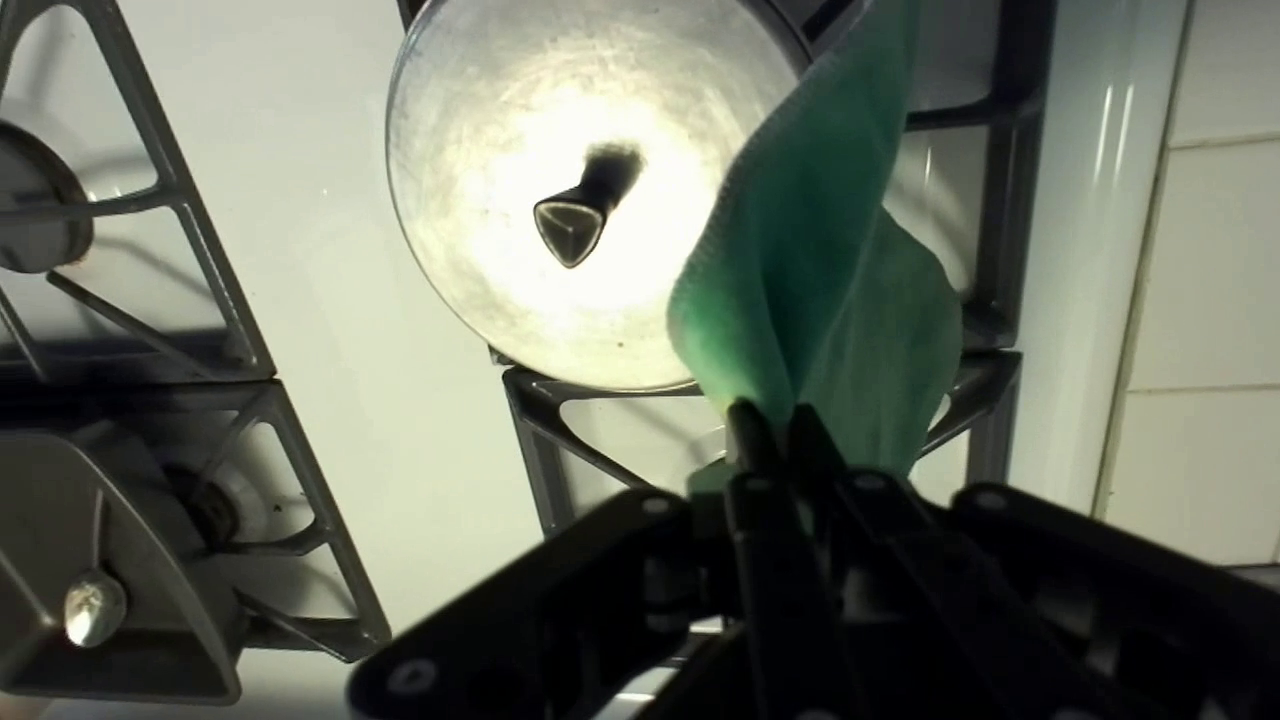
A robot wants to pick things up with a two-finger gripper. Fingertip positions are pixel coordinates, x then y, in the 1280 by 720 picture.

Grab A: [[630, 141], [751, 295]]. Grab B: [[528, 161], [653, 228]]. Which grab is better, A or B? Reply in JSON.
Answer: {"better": "B", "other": "slips"}

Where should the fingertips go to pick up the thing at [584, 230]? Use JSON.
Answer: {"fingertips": [[541, 155], [633, 256]]}

